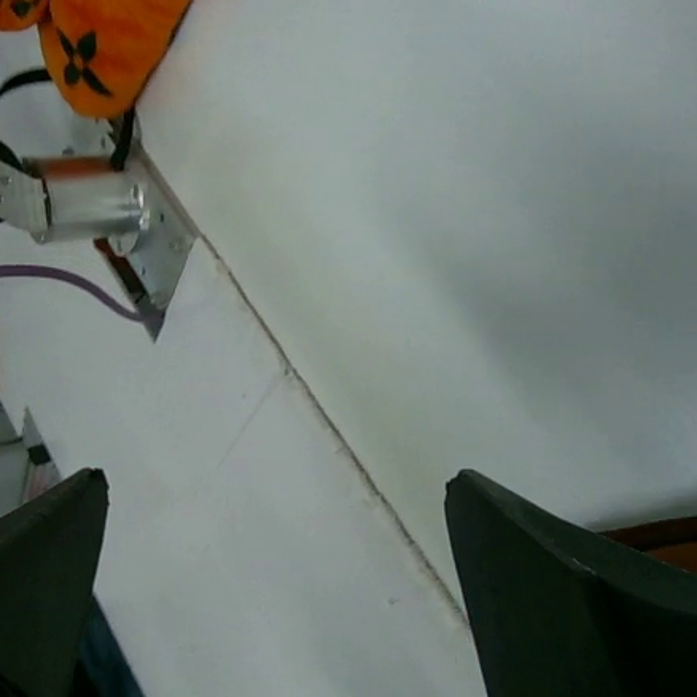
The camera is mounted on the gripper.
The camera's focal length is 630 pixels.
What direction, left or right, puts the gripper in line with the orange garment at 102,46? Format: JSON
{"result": "left"}

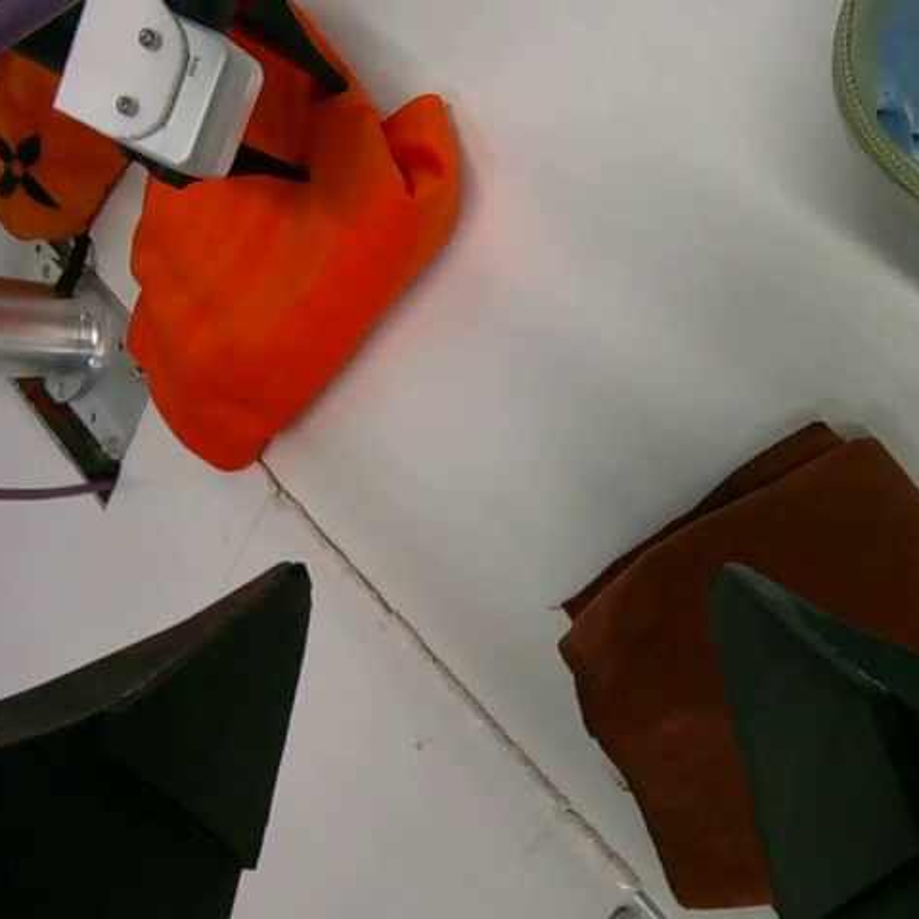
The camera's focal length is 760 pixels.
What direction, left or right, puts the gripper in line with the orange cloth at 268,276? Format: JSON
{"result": "left"}

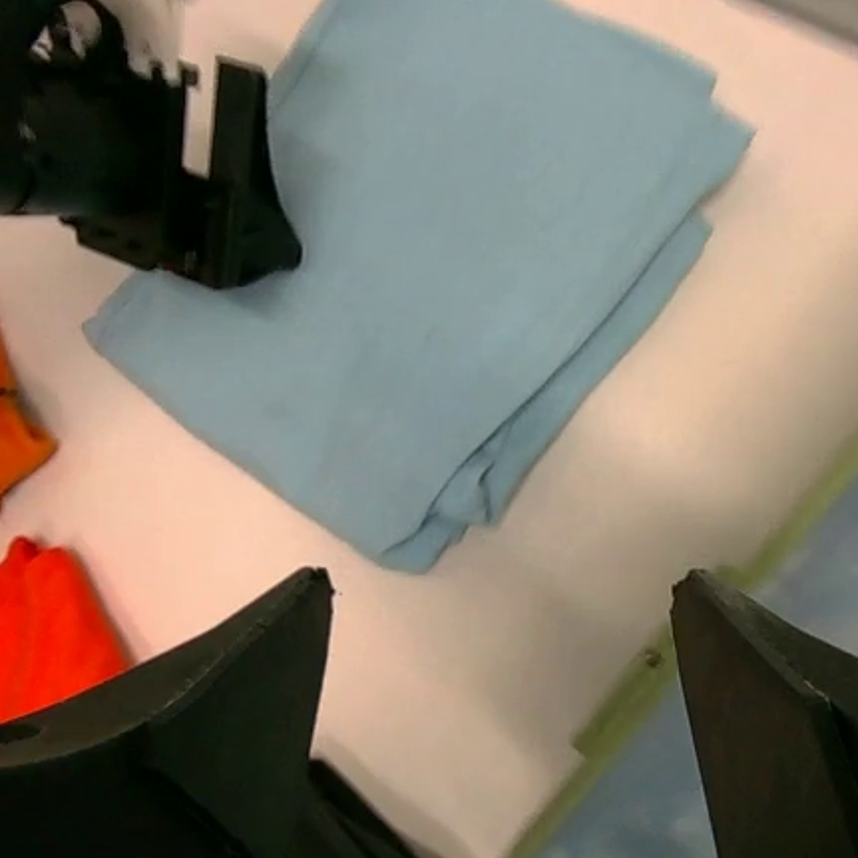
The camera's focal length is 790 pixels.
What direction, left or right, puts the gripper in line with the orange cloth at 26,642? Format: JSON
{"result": "left"}

